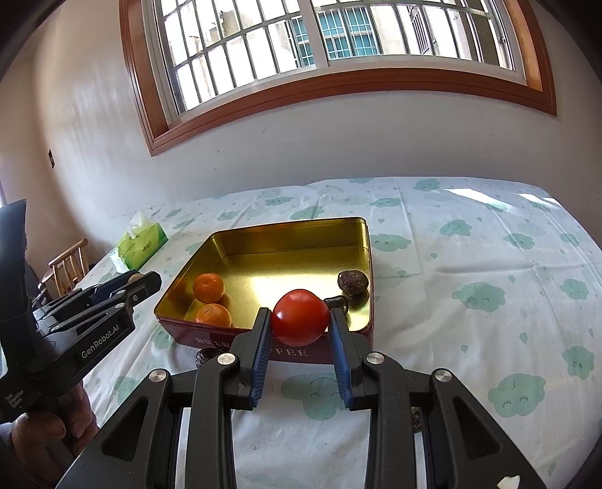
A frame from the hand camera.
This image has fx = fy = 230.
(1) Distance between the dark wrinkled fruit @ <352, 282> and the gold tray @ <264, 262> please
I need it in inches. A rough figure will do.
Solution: 6
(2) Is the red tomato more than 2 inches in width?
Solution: no
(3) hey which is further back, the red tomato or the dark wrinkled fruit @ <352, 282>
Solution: dark wrinkled fruit
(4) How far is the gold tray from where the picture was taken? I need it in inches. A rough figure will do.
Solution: 13
